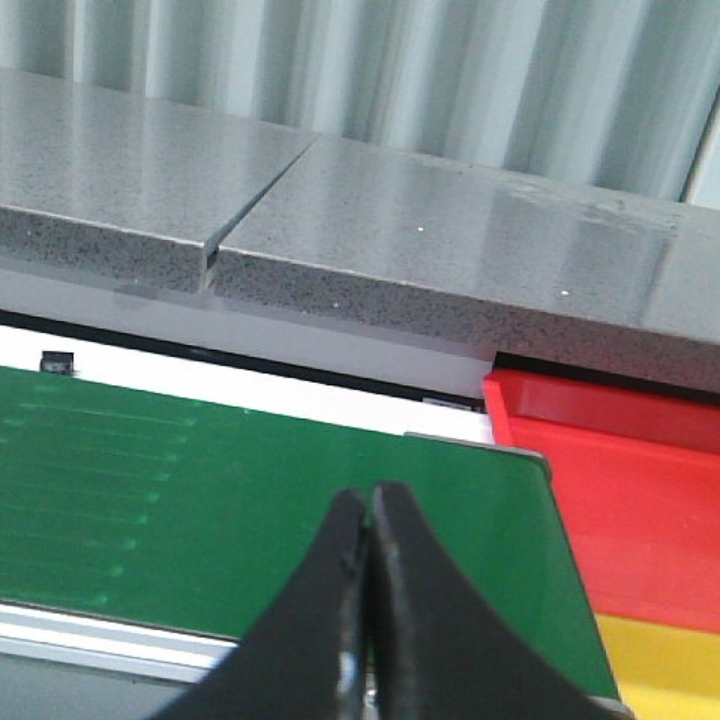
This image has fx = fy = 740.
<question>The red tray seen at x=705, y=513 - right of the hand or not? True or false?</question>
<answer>true</answer>
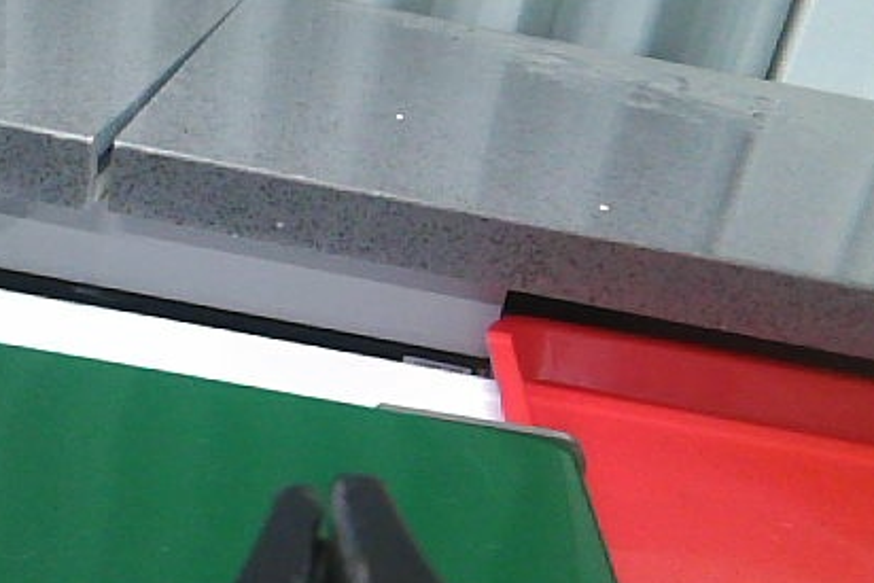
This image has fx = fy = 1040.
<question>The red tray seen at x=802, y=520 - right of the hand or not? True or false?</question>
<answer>true</answer>
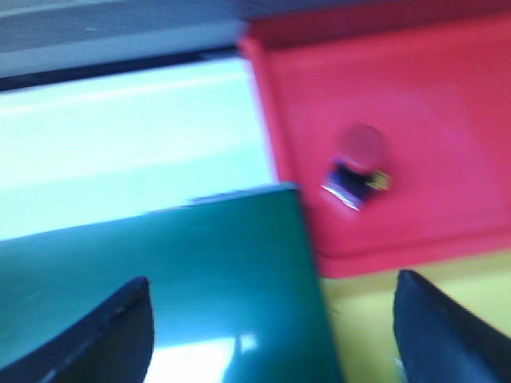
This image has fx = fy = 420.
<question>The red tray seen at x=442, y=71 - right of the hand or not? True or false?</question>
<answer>true</answer>
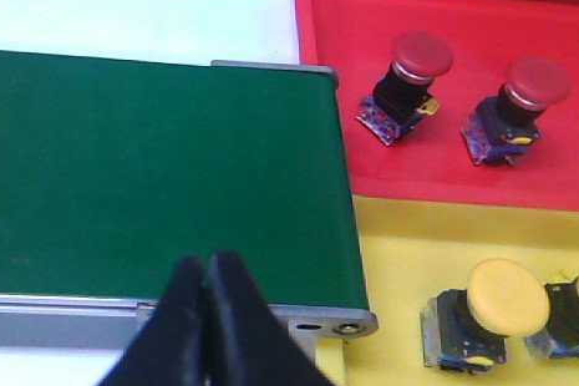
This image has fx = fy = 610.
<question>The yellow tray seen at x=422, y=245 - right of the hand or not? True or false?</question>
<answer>true</answer>
